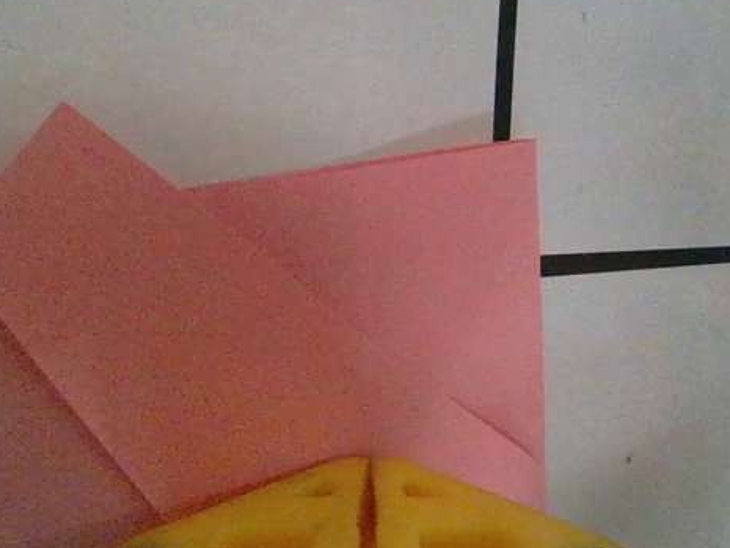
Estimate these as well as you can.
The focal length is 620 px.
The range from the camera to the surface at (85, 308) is 7 cm.
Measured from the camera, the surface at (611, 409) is 13 cm away.
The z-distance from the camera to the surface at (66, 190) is 6 cm.
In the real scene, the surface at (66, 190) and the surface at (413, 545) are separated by 5 cm, point to point.
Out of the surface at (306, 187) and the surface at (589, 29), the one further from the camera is the surface at (589, 29).
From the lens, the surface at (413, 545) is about 7 cm away.
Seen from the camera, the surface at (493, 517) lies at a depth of 7 cm.
